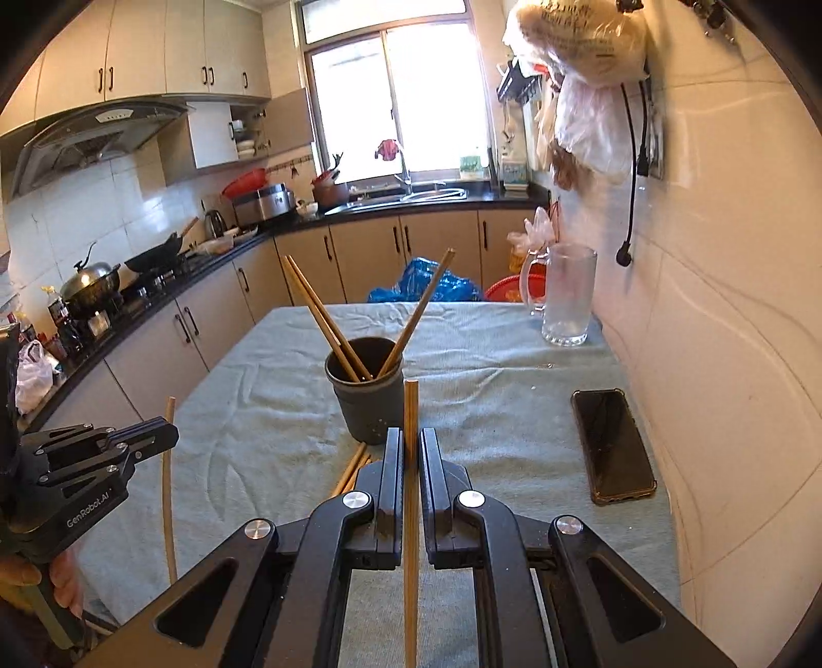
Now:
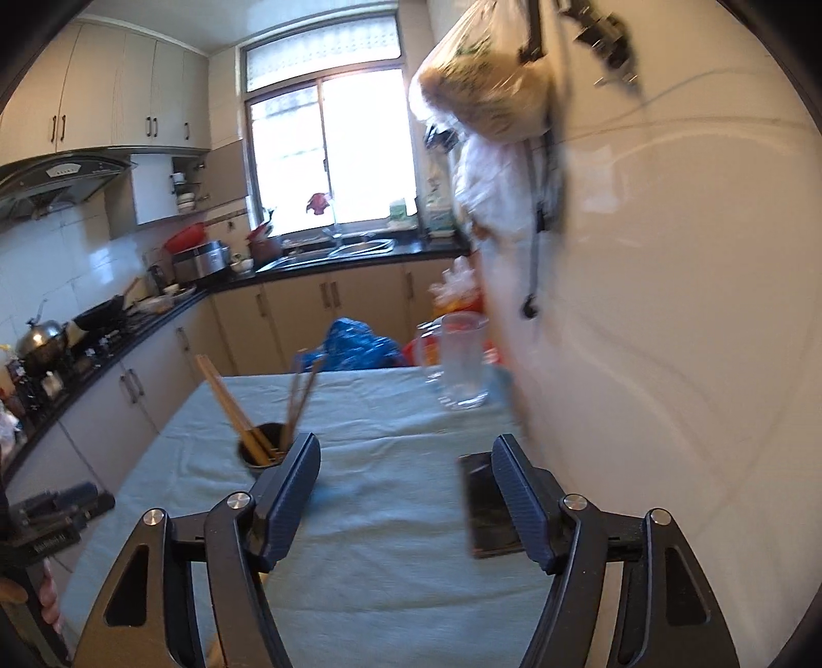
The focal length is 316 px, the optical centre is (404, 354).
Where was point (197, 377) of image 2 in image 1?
[256, 315]
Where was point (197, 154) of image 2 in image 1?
[256, 102]
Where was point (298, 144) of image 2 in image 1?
[364, 93]
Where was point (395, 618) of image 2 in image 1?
hidden
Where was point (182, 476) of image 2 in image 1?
[242, 407]
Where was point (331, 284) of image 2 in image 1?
[403, 228]
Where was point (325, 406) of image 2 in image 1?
[417, 334]
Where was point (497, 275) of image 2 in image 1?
[577, 227]
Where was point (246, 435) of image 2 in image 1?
[338, 349]
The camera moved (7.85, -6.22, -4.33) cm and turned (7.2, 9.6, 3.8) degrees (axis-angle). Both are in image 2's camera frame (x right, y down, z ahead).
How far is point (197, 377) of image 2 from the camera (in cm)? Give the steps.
Same point in image 1: (256, 315)
Lens distortion: too large to triangulate
Depth by eye ≈ 138.9 cm
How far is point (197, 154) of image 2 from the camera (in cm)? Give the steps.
Same point in image 1: (256, 102)
Lens distortion: too large to triangulate
Depth by eye ≈ 148.3 cm
